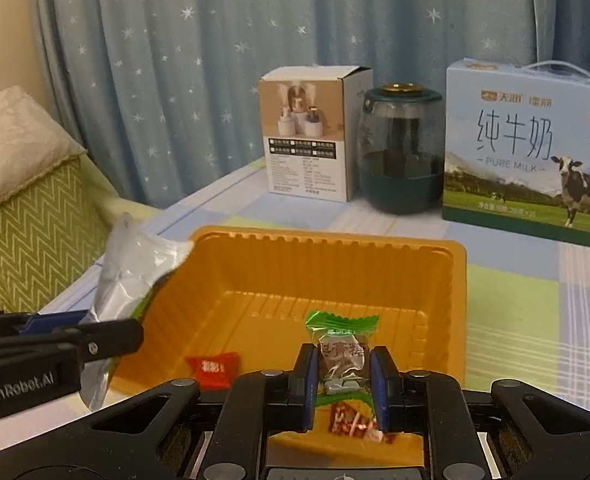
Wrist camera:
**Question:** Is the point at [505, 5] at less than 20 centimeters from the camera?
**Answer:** nope

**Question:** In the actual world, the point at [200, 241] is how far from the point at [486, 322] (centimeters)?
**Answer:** 29.5 centimeters

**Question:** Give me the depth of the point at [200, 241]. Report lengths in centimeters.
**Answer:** 41.9 centimeters

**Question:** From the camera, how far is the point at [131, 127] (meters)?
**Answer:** 1.140 meters

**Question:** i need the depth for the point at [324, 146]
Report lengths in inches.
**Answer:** 22.2 inches

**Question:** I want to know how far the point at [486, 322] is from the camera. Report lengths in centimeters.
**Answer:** 34.7 centimeters

